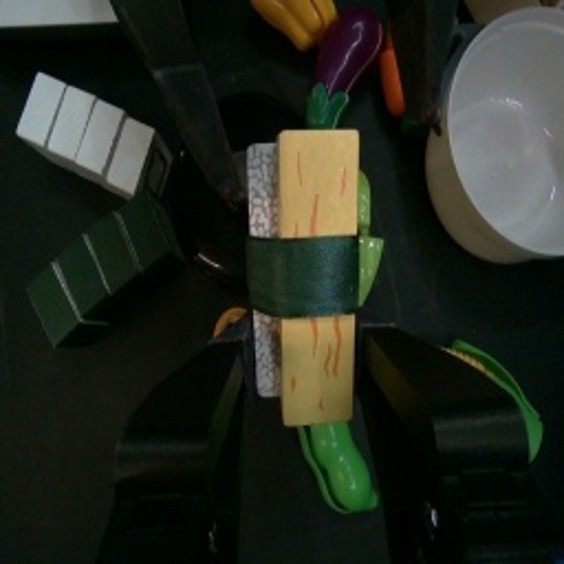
Now determine: the sushi at pixel (307,261) or the small purple eggplant at pixel (346,49), which is farther from the camera?
Answer:
small purple eggplant
From the camera, how far is the white bowl at pixel (512,133) in inches? No need to be exact. Digits only.
Answer:
10
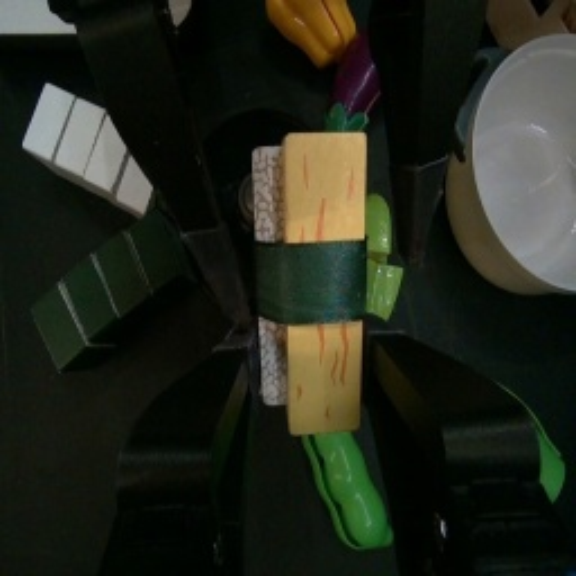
Now determine: the surface at (550,133) or the surface at (496,406), which is farther from the camera?
Answer:
surface at (550,133)
From the camera, how far is the white bowl at pixel (529,163) in inches? No need to be exact. Digits only.
Answer:
10
